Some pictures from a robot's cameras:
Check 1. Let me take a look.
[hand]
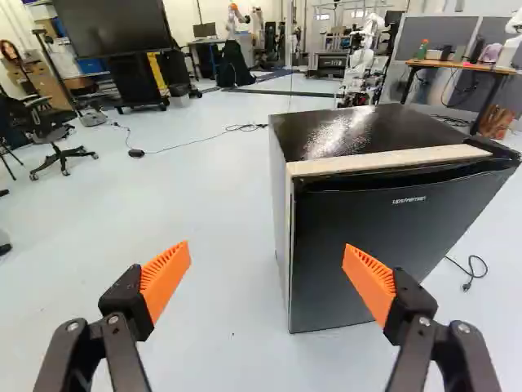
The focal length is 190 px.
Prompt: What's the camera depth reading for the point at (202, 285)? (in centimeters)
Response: 103.3cm

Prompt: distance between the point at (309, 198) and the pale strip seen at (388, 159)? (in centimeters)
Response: 18.5cm

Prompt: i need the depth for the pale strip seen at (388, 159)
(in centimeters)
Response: 39.3cm

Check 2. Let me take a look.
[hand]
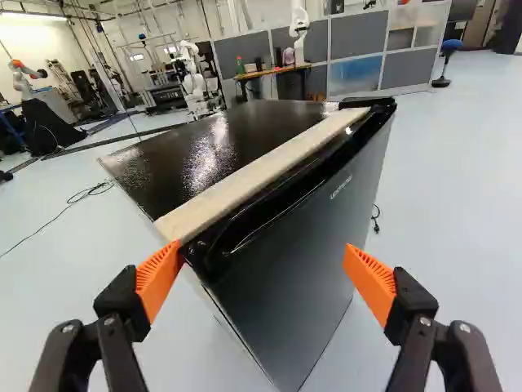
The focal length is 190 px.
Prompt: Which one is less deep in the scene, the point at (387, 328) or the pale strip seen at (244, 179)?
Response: the point at (387, 328)

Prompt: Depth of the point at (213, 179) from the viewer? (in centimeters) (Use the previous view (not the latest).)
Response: 183.1cm

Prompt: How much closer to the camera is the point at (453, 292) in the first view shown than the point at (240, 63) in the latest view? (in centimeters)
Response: 183.0cm

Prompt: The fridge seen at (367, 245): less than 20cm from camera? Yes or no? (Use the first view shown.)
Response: no

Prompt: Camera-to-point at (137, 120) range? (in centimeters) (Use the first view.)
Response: 344.6cm

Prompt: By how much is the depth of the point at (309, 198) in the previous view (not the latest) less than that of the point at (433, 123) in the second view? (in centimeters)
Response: 188.4cm

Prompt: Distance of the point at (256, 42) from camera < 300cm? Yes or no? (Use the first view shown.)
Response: no

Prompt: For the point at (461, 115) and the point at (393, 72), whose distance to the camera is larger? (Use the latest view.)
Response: the point at (393, 72)

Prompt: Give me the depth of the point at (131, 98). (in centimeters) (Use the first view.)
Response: 363.8cm

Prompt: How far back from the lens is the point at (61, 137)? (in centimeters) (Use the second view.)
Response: 405.0cm

